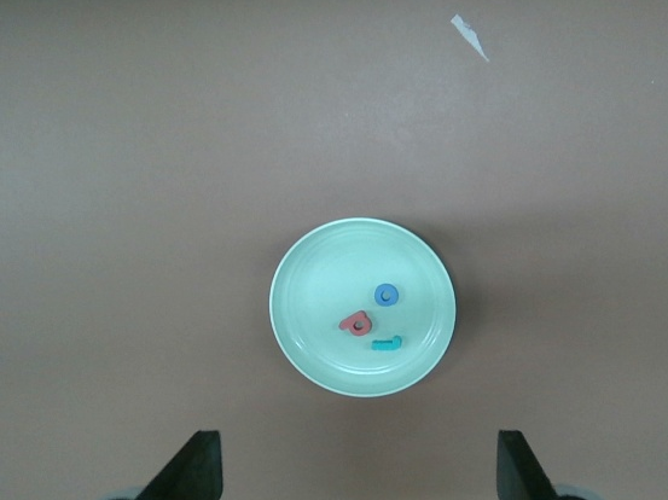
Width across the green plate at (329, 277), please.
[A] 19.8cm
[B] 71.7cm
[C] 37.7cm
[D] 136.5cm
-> A
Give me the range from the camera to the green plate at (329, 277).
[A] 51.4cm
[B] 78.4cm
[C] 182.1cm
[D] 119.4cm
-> A
